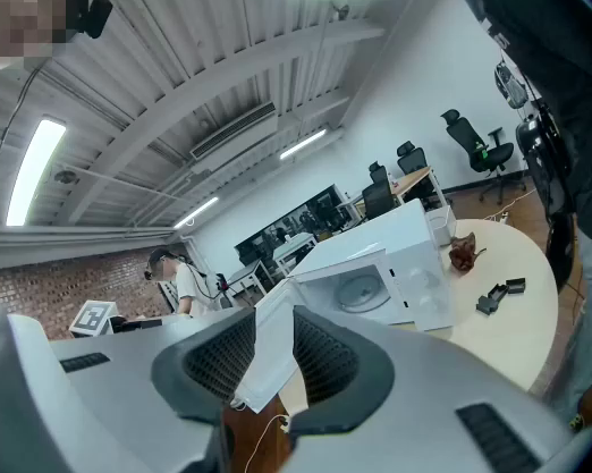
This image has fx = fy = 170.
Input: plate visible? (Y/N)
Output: Y
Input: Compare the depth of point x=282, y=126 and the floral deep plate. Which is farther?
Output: not in view
